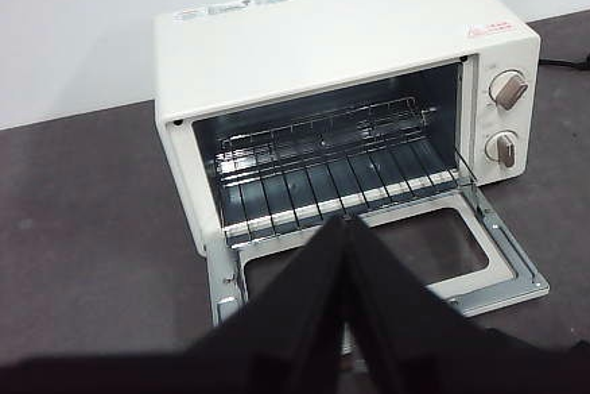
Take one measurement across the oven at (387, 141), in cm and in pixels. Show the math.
True size ≈ 37.1 cm
Edges: (163, 149), (530, 137)
Size in pixels = √((530 - 163)² + (149 - 137)²) = 367 px
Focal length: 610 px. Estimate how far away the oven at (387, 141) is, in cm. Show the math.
Depth = focal length × true size / size in pixels = 610 × 37.1 / 367 = 61.7 cm
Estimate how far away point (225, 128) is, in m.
0.744
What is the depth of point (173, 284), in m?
0.635
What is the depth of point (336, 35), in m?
0.605
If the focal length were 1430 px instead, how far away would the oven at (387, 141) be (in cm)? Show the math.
Depth = focal length × true size / size in pixels = 1430 × 37.1 / 367 = 144.6 cm
